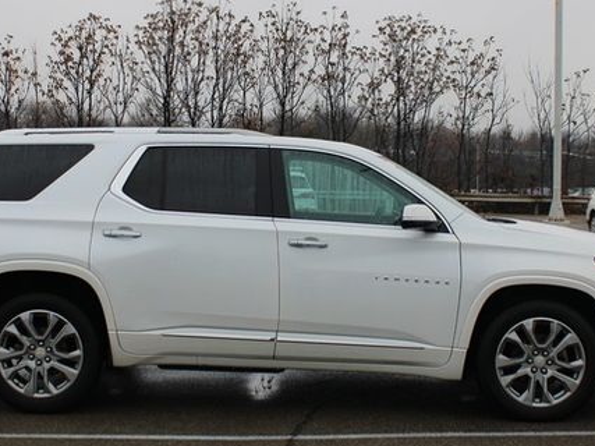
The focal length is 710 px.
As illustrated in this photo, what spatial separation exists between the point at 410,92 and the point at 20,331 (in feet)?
77.3

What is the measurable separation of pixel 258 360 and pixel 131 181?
1.45 metres

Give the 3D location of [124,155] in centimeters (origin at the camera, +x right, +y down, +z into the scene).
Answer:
(-118, -46, 483)

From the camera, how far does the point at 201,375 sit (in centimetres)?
564

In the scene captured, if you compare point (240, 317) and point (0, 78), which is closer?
point (240, 317)

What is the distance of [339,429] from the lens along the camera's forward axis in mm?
4459

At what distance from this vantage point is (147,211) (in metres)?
4.65

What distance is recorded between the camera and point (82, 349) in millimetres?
4603

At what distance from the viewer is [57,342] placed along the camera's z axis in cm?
463

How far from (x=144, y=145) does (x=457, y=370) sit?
2.55 meters

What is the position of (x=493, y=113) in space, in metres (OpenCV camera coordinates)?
(7.94, -4.43, 28.98)

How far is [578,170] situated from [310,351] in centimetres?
3163

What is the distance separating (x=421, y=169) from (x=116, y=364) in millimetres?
23953

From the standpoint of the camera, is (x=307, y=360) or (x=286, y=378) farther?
(x=286, y=378)

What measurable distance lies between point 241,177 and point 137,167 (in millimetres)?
717

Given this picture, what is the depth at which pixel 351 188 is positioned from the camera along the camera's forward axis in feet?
15.5

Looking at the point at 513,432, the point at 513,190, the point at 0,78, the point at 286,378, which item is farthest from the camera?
the point at 513,190

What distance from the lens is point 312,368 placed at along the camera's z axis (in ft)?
15.2

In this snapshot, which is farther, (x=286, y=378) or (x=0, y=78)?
(x=0, y=78)

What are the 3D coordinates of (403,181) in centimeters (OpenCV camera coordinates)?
(70, -27, 474)

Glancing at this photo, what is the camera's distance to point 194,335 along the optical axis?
4.54 metres

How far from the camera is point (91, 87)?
23.9 meters

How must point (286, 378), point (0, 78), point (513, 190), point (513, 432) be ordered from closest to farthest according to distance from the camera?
1. point (513, 432)
2. point (286, 378)
3. point (0, 78)
4. point (513, 190)
